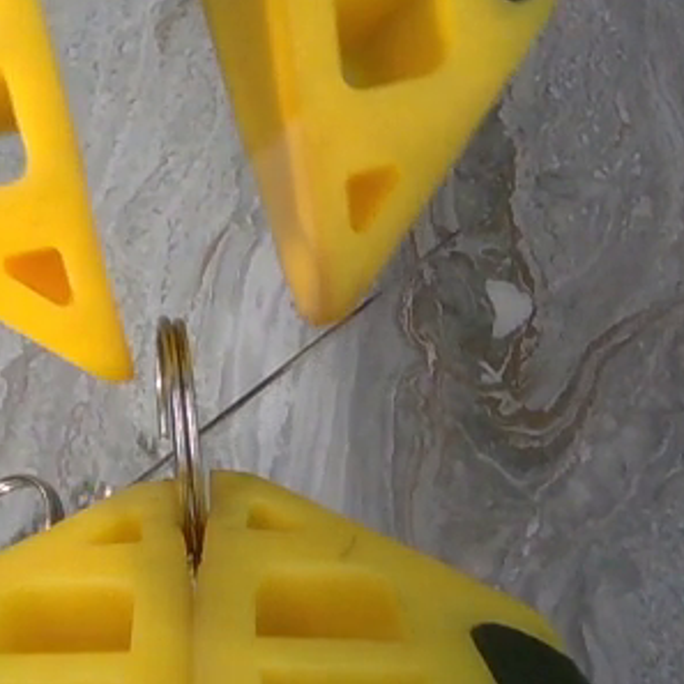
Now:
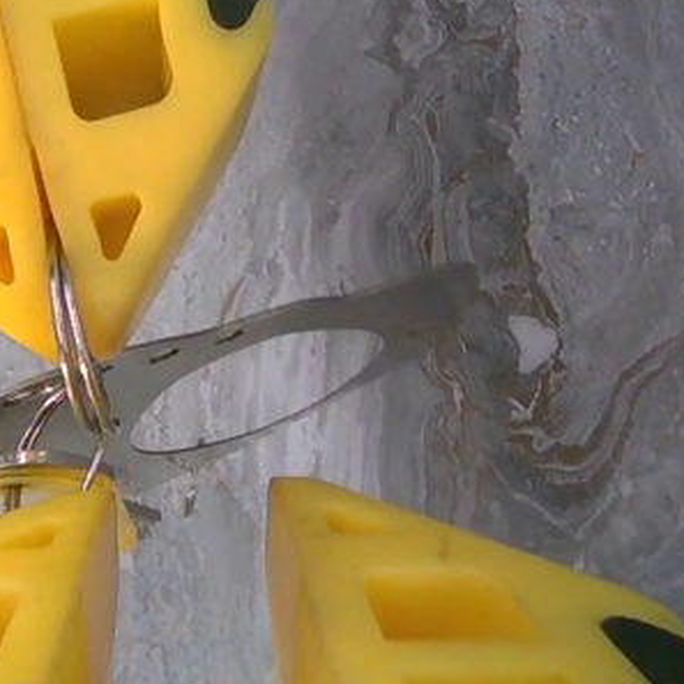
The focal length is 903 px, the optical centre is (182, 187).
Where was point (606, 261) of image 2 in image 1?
[586, 230]
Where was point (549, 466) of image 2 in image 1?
[513, 429]
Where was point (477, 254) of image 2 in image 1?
[461, 216]
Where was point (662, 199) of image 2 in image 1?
[645, 171]
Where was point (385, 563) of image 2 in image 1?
on the gripper
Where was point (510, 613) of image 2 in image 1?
on the gripper
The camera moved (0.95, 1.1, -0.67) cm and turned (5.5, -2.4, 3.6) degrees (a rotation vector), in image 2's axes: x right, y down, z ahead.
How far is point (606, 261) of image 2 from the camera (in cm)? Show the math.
Match in image 1: (586, 230)
Lens distortion: small
Corrected for the turn = (586, 230) rotated by (-5.5, 2.4, -3.6) degrees = (640, 292)
Disparity in x = 640 - 606 = 34 px
Pixels from centre = 640 - 182 = 458 px
Depth = (focal length * move right - pixels from centre * move ahead) / disparity = (903 * 0.95 - 458 * (-0.67)) / 34 = (857.85 - (-306.86)) / 34 = 1164.71 / 34 = 34.3 cm
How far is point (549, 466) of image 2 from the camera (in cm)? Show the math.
Match in image 1: (513, 429)
Lens distortion: small
Corrected for the turn = (513, 429) rotated by (-5.5, 2.4, -3.6) degrees = (586, 506)
Disparity in y = 506 - 466 = 40 px
Pixels from centre = 506 - 187 = 319 px
Depth = (focal length * move down - pixels from centre * move ahead) / disparity = (903 * 1.1 - 319 * (-0.67)) / 40 = (993.3 - (-213.73)) / 40 = 1207.03 / 40 = 30.2 cm
